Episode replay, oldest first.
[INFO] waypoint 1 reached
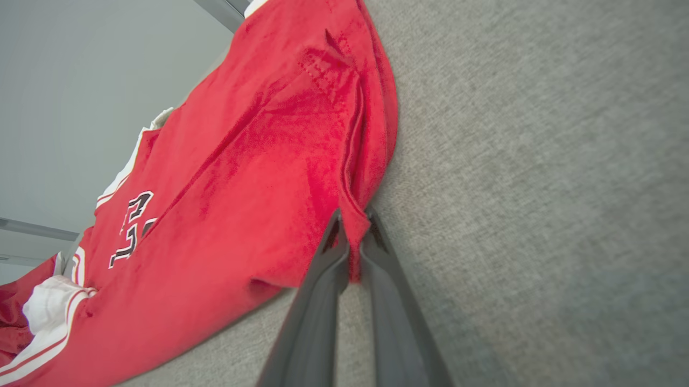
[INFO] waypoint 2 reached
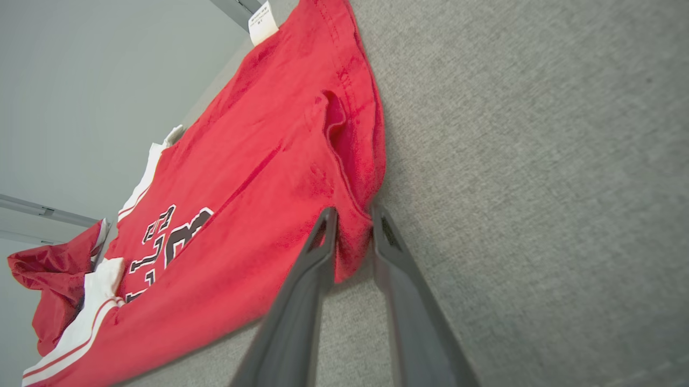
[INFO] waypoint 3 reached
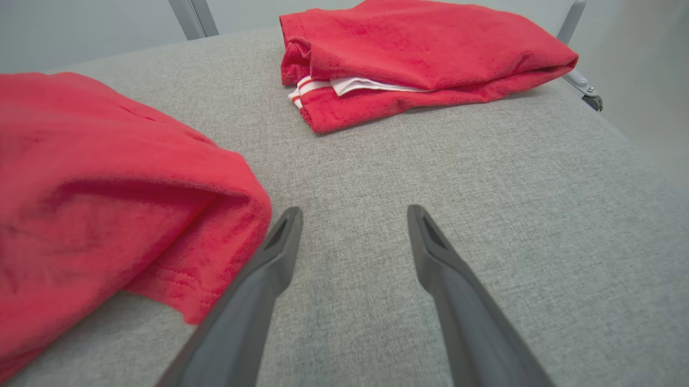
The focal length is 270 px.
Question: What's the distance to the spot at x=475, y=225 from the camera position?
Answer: Somewhere near 13.6 centimetres.

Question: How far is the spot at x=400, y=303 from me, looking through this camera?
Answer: It's 11.7 centimetres away.

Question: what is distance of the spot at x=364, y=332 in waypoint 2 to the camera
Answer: Around 11.1 centimetres.

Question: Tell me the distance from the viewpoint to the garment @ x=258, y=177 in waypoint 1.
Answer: About 13.1 centimetres.

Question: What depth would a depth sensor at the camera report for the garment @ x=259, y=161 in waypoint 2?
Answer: 16.7 centimetres, roughly.

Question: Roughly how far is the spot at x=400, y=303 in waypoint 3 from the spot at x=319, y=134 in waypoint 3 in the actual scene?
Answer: About 11.3 centimetres.

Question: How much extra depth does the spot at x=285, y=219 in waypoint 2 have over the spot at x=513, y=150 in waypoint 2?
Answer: Roughly 4.0 centimetres.

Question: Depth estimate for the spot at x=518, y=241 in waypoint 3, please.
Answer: Roughly 13.1 centimetres.

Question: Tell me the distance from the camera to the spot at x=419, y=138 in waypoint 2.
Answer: 11.3 centimetres, roughly.

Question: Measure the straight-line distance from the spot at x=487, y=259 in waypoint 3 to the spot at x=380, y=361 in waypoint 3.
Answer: Estimated: 6.9 centimetres.

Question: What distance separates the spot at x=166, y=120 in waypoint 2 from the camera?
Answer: Around 73.6 centimetres.

